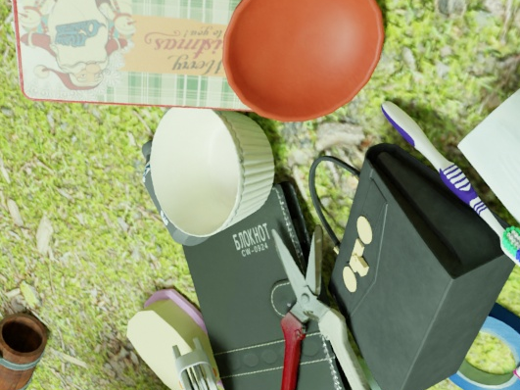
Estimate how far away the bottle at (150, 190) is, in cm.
85.3
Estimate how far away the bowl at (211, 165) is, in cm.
78.6
